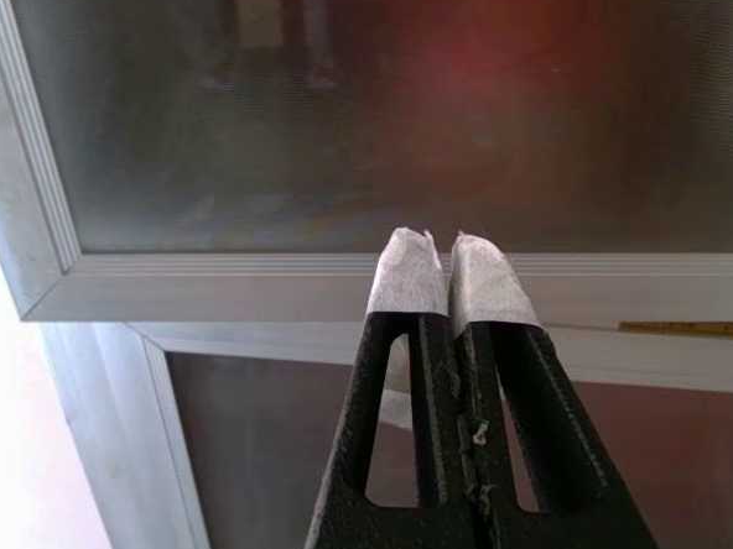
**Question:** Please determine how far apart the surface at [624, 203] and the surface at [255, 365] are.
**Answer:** 199 millimeters.

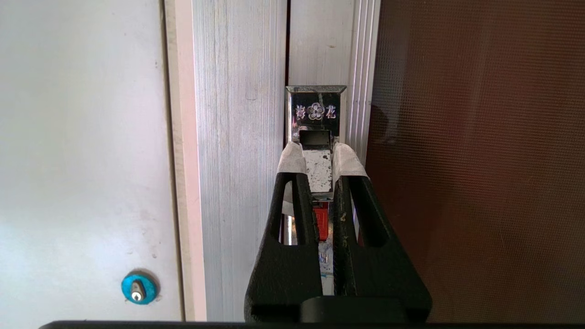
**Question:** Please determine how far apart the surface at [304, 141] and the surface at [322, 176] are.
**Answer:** 20 millimeters.

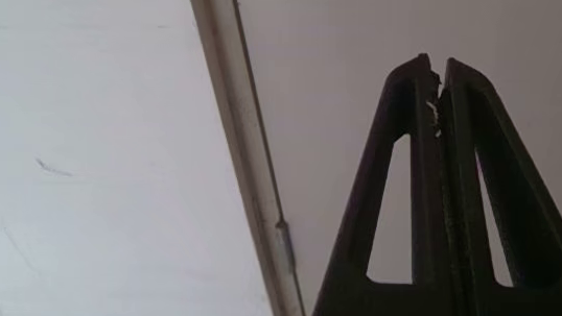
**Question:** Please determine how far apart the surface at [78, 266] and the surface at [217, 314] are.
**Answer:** 205 millimeters.

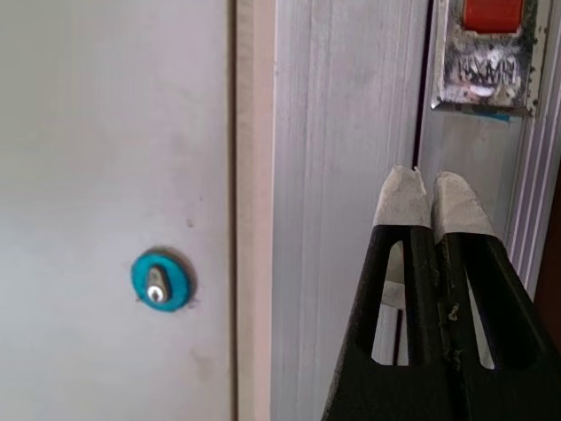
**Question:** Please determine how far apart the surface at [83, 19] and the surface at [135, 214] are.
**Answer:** 139 millimeters.

